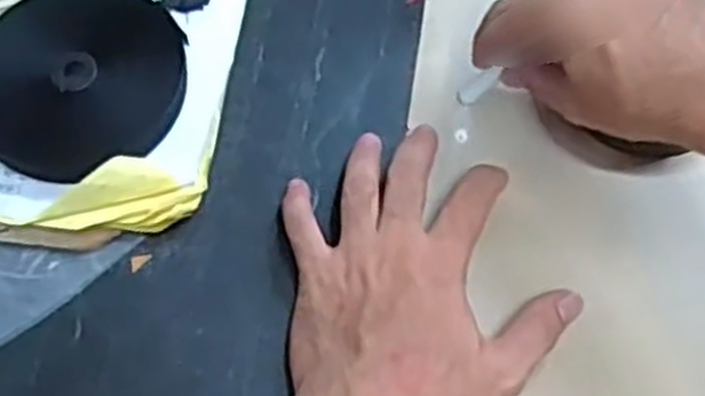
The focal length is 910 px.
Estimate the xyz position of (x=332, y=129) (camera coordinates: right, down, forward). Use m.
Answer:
(-0.013, -0.042, 0.559)

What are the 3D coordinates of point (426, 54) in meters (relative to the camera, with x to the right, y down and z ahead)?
(0.046, -0.091, 0.580)

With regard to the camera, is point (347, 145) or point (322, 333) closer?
point (322, 333)

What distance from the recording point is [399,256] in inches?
18.95

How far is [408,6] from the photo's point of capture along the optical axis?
0.600 metres

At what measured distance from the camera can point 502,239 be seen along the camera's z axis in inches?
20.91

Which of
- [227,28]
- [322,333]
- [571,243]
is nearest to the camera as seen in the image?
[322,333]

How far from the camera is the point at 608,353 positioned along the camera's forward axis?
1.642 feet

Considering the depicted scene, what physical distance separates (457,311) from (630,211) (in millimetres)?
129

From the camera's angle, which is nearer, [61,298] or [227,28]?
[61,298]

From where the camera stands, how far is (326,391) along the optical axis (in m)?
0.435

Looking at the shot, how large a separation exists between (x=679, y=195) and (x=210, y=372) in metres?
0.275

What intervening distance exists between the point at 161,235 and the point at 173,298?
0.038 metres

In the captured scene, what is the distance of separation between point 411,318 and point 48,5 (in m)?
0.299

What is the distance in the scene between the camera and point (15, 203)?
0.516 m

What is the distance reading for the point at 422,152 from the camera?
51.5 cm

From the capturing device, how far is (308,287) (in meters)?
0.490

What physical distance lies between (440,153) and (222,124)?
132 mm

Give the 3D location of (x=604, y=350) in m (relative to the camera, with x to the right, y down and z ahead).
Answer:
(0.130, 0.078, 0.501)

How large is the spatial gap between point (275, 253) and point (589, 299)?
0.562 feet

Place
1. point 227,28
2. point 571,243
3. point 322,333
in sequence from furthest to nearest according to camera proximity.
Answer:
point 227,28
point 571,243
point 322,333

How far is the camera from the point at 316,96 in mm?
570

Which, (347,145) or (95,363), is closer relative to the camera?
(95,363)
